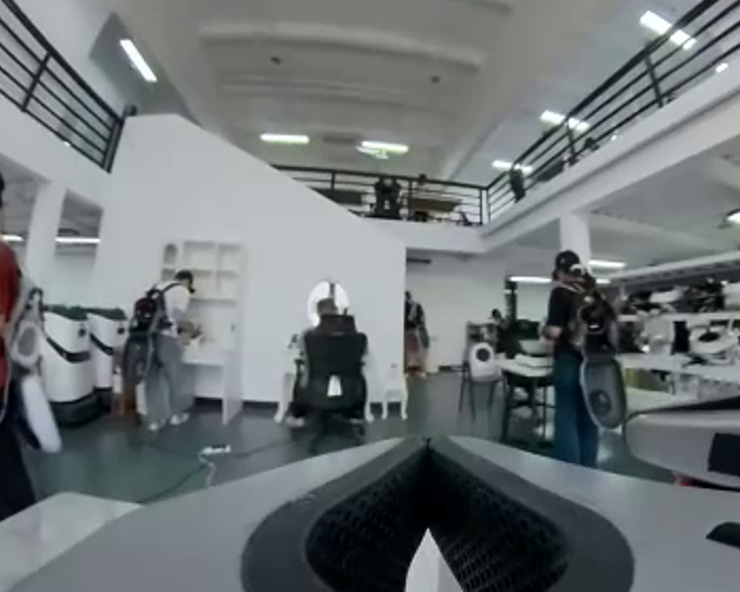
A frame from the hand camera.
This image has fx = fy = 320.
Q: When you look at this picture and think about how far things are from the camera, which would you say is nearer, pixel x=341, y=371 or pixel x=571, y=64?
A: pixel x=341, y=371 B: pixel x=571, y=64
A: A: pixel x=341, y=371
Q: Out of pixel x=138, y=322 and pixel x=493, y=39, which one is the farther away?
A: pixel x=138, y=322 B: pixel x=493, y=39
A: B: pixel x=493, y=39
Q: Compare the depth of pixel x=432, y=91 and pixel x=273, y=356; which is closer to the camera?
A: pixel x=432, y=91 B: pixel x=273, y=356
A: B: pixel x=273, y=356
Q: camera to pixel x=481, y=299 distance pls
A: 6.24 meters B: 9.72 meters C: 15.14 meters
A: A: 6.24 meters
